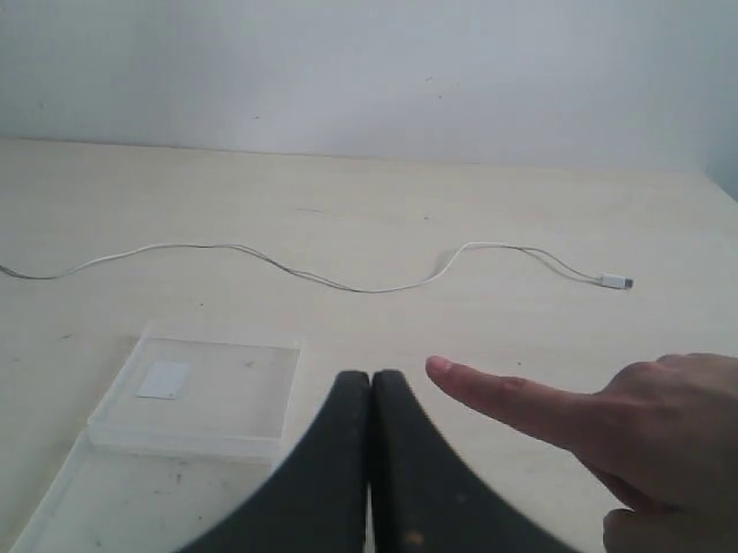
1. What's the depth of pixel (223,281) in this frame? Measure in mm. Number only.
463
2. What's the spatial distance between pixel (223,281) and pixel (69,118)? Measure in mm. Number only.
362
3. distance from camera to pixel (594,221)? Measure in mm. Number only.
584
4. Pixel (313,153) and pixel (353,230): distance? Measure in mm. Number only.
186
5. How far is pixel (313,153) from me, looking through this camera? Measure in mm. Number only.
691
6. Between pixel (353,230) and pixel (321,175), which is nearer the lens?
pixel (353,230)
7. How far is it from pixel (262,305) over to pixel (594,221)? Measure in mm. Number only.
353
